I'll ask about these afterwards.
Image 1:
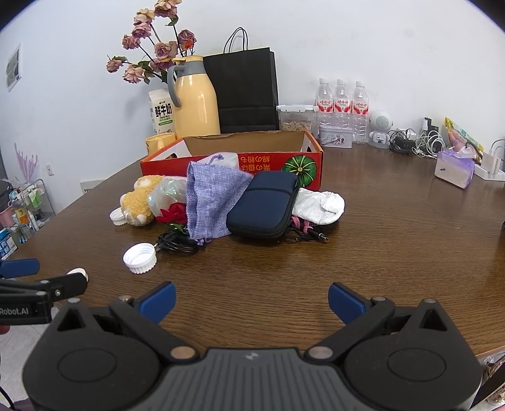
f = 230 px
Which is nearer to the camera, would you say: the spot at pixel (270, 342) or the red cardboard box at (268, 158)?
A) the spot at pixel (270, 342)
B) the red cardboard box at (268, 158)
A)
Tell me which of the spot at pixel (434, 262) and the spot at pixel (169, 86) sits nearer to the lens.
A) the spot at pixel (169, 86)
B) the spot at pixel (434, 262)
B)
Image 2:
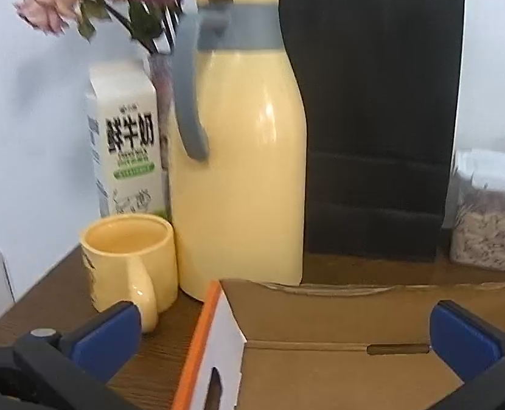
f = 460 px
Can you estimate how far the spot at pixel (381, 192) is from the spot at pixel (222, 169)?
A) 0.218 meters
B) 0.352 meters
A)
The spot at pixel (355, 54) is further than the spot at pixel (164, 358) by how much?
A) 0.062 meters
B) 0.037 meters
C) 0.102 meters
C)
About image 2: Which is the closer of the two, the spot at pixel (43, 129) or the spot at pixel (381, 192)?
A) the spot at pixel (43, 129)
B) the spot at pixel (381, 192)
B)
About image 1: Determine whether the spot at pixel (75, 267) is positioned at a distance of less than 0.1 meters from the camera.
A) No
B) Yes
A)
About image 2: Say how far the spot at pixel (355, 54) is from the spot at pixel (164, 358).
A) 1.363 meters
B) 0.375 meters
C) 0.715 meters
B)
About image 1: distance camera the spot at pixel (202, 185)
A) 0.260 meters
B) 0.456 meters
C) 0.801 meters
A)
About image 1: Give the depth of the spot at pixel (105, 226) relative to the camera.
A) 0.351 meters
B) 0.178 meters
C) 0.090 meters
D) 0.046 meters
A)
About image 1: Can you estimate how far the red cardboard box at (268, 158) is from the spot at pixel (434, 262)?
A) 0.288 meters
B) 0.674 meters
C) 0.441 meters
A)
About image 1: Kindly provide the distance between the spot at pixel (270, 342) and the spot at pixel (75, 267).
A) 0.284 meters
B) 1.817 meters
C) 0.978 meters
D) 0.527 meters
A)
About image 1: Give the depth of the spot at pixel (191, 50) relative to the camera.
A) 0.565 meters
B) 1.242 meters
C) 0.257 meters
A)
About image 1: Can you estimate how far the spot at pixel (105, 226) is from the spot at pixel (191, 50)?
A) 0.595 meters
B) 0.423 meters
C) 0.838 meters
A)
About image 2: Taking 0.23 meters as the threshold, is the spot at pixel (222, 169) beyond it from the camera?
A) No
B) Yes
B)
